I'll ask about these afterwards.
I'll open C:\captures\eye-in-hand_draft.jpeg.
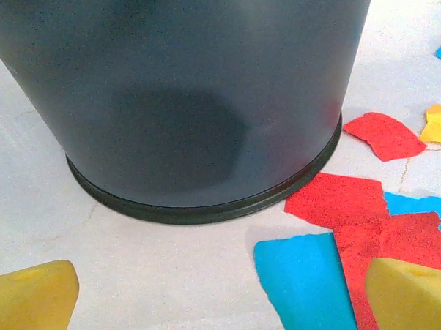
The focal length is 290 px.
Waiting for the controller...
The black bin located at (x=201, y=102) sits 12 centimetres from the camera.
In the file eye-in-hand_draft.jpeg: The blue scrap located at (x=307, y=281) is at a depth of 15 centimetres.
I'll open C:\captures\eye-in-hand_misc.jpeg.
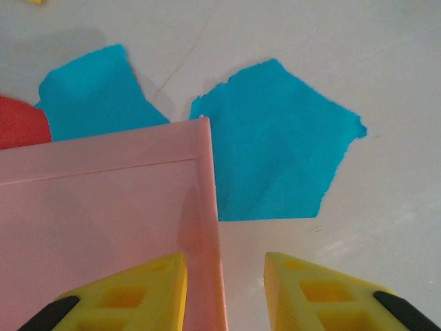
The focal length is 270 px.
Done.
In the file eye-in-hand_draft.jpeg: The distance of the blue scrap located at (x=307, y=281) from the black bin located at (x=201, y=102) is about 11 centimetres.
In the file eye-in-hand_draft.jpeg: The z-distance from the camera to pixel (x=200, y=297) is 15 centimetres.
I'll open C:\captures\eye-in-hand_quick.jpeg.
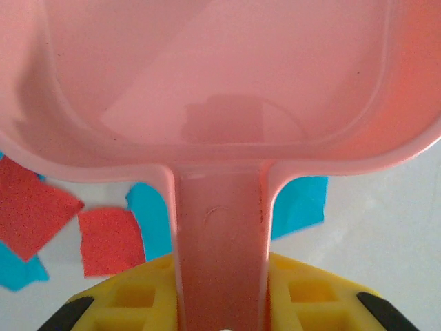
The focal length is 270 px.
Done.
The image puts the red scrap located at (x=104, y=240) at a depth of 19 centimetres.
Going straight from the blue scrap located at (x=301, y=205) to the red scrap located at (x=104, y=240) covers 14 centimetres.
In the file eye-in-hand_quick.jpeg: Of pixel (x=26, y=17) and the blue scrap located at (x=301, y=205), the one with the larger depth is the blue scrap located at (x=301, y=205).
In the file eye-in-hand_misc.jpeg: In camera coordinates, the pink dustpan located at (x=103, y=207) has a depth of 12 centimetres.
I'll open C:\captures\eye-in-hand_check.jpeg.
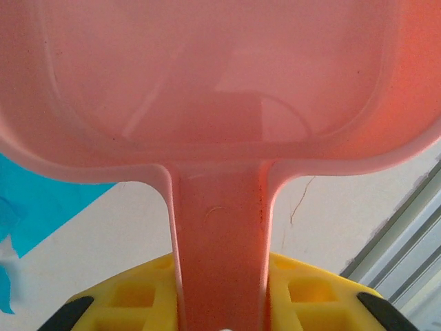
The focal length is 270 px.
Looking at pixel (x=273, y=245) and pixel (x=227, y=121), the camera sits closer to pixel (x=227, y=121).
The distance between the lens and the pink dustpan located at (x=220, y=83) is 10 centimetres.
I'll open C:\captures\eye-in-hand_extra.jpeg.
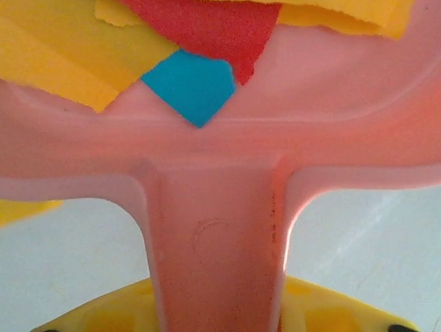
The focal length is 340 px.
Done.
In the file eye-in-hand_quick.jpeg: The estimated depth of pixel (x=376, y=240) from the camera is 18 centimetres.
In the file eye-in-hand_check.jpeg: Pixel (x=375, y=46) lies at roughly 9 centimetres from the camera.
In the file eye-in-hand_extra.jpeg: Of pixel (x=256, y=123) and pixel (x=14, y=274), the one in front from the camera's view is pixel (x=256, y=123).
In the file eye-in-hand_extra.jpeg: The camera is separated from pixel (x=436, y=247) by 24 centimetres.
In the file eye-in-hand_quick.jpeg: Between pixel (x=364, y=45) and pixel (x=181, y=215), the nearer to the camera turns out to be pixel (x=181, y=215).
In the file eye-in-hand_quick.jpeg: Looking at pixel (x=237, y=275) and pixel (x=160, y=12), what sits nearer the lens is pixel (x=237, y=275).
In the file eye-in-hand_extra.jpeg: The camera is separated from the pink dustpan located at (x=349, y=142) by 8 centimetres.
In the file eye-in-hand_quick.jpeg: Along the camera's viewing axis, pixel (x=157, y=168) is 6 centimetres out.
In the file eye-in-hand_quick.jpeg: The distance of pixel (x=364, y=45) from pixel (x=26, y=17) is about 11 centimetres.
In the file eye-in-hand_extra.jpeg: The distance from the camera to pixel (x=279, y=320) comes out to 7 centimetres.
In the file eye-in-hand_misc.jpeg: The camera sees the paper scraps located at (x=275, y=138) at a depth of 11 centimetres.
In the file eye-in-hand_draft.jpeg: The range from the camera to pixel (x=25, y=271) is 8 centimetres.
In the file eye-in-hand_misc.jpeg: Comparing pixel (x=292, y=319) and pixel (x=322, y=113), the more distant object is pixel (x=322, y=113).
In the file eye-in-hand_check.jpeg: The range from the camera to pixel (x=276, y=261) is 8 centimetres.
